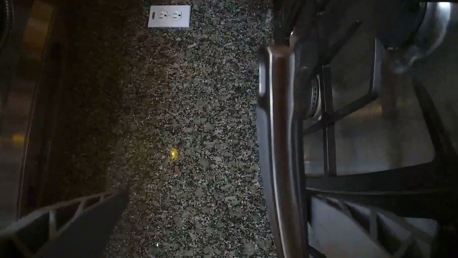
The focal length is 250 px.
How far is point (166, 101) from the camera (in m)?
0.612
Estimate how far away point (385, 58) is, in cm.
19.1
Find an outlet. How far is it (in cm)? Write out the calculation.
Pixel: (174, 16)
Endpoints: (149, 16), (189, 16)
Span in pixels = 189 - 149 = 40 px
Physical span ~ 11.1 cm
Depth = focal length * physical span / span in pixels = 250 * 11.1 / 40 = 69.4 cm
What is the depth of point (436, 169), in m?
0.119
